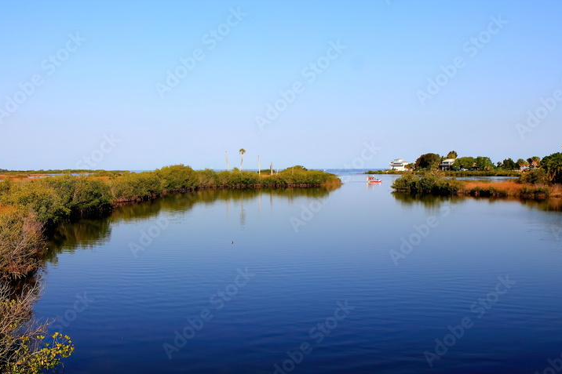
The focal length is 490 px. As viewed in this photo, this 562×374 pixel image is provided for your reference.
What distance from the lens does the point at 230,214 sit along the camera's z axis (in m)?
42.5

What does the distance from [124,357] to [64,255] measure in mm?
14301

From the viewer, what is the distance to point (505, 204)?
5289 cm

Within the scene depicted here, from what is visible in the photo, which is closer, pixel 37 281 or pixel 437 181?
pixel 37 281

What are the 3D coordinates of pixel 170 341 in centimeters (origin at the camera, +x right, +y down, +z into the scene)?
(-275, 386, 1201)

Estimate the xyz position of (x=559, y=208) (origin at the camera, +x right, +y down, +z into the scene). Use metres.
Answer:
(24.92, 2.04, 46.27)

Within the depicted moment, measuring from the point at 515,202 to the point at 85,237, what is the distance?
45.0 m

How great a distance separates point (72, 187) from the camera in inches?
1596

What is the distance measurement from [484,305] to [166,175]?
64569mm

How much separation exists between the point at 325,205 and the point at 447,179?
27339 mm

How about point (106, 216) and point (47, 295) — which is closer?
point (47, 295)

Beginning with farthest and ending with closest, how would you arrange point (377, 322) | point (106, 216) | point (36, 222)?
1. point (106, 216)
2. point (36, 222)
3. point (377, 322)

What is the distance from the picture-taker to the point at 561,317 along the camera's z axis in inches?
566

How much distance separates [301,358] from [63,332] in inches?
254

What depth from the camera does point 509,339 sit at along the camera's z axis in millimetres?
12541

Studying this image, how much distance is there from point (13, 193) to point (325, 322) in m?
22.8

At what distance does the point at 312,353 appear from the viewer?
1144 centimetres

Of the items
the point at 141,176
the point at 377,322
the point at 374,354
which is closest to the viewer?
the point at 374,354

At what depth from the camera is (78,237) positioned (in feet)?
96.1

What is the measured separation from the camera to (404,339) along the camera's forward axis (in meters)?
12.3

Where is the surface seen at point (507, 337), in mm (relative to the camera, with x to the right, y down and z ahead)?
(5679, 3806, 12707)

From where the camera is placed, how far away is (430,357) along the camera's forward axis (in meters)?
11.2

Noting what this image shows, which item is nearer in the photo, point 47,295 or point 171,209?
point 47,295
